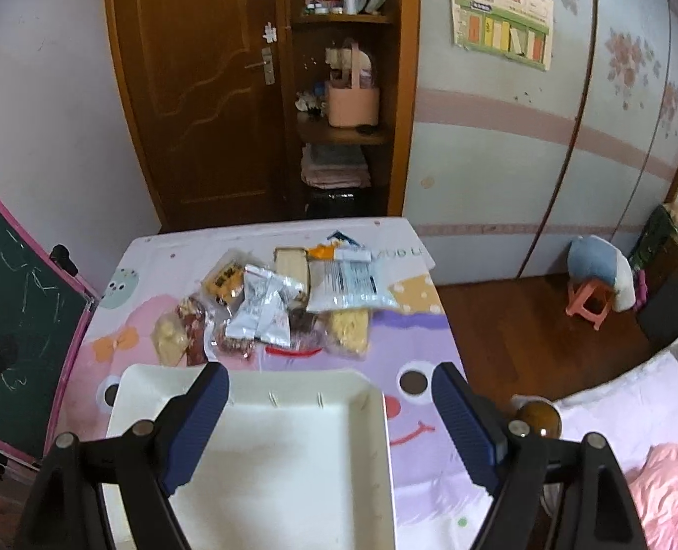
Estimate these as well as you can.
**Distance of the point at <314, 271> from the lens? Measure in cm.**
Around 51 centimeters.

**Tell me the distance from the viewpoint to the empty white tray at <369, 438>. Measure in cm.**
Around 31 centimeters.

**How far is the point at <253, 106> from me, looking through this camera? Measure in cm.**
Around 128 centimeters.

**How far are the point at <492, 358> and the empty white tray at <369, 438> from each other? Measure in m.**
Around 1.03 meters.

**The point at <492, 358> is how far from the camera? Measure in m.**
Around 1.13 meters.

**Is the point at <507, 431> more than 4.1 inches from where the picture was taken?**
No.

